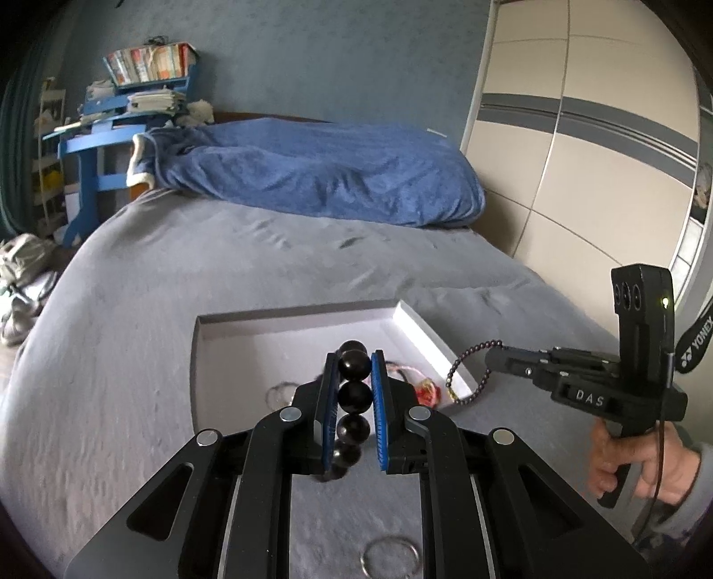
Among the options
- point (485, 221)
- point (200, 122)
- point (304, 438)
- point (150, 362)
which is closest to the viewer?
point (304, 438)

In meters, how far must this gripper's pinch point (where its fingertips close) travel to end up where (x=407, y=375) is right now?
0.219

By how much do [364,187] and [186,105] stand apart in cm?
117.0

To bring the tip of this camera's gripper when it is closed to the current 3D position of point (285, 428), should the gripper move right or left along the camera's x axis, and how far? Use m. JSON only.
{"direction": "left", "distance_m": 0.021}

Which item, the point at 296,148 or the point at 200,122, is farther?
the point at 200,122

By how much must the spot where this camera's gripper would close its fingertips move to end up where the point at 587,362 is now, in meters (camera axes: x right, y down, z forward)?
(0.198, 0.023, 0.036)

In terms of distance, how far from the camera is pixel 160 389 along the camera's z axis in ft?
0.740

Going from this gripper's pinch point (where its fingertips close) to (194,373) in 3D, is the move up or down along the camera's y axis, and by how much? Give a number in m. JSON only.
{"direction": "down", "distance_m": 0.043}

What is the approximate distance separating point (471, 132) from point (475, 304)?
1860 mm

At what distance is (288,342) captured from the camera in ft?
1.106

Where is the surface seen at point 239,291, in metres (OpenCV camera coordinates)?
(-0.186, -0.004, 0.413)

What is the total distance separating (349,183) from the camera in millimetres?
936

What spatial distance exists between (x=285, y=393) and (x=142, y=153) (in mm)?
921

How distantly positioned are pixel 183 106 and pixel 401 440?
5.665ft

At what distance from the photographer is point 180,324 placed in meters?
0.315

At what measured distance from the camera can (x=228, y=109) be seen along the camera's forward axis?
123.7cm

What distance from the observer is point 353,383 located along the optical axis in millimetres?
112

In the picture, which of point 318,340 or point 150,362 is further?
point 318,340

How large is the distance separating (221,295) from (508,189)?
5.662 ft

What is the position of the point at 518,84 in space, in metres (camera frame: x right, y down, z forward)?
(1.093, -1.408, 1.186)

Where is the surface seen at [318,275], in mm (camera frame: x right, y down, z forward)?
(-70, -36, 511)

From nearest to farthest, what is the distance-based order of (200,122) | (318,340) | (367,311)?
(318,340)
(367,311)
(200,122)

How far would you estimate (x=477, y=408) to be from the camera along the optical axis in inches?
11.76

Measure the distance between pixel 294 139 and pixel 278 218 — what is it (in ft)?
1.538

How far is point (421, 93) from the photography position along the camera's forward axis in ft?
4.963

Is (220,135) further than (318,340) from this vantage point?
Yes

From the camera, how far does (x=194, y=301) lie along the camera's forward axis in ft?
1.194
